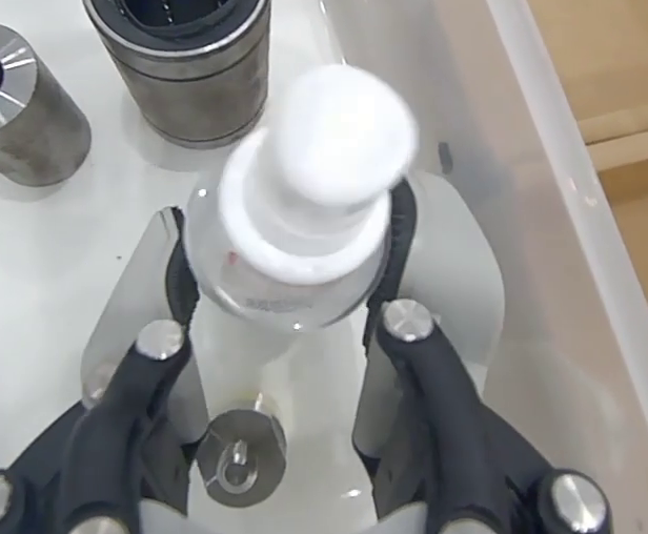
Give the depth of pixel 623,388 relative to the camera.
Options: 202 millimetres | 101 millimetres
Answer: 101 millimetres
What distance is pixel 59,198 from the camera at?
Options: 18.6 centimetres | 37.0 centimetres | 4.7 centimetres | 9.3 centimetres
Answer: 18.6 centimetres
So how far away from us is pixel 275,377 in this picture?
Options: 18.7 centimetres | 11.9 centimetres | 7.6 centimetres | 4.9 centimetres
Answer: 18.7 centimetres
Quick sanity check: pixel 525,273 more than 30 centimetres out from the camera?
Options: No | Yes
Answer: No
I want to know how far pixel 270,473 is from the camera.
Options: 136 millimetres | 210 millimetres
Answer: 136 millimetres
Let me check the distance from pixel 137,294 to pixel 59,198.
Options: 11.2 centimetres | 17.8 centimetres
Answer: 11.2 centimetres
